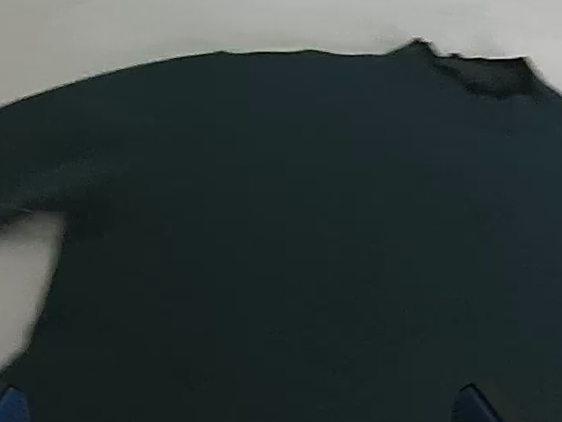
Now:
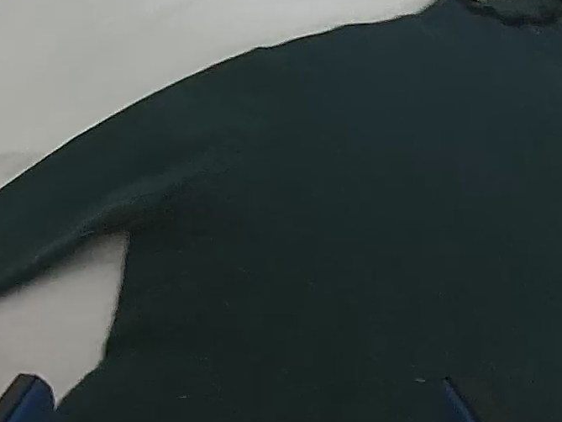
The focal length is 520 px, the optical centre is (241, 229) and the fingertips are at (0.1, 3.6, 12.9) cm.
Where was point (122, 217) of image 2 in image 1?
[63, 198]
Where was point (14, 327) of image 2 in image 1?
out of view
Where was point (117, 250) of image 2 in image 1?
[49, 228]
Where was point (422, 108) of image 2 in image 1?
[371, 154]
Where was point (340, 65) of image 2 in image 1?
[297, 87]
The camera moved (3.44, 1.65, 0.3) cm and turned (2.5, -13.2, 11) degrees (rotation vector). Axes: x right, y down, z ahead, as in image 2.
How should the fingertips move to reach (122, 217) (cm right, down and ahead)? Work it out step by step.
In image 1: (63, 198)
Lens distortion: too large to triangulate
Estimated depth ≈ 32.3 cm
Right of the camera = (x − centre x) × depth ÷ focal length = (122 − 241) × 32.3 ÷ 520 = -7.4 cm
Down from the camera = (y − centre y) × depth ÷ focal length = (217 − 229) × 32.3 ÷ 520 = -0.7 cm
Offset = (right, down, depth) − fingertips = (-7.4, -0.7, 32.3) − (0.1, 3.6, 12.9) = (-7.5, -4.3, 19.4) cm
Between the fingers? no
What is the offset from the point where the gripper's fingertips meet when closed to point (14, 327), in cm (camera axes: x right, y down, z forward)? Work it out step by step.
In image 1: out of view, so can't triangulate
Estimated depth ≈ 31.0 cm
Right of the camera ≈ -14.7 cm
Down from the camera ≈ 6.3 cm
Offset = (right, down, depth) − fingertips = (-14.7, 6.3, 31.0) − (0.1, 3.6, 12.9) = (-14.8, 2.7, 18.1) cm
Between the fingers? no
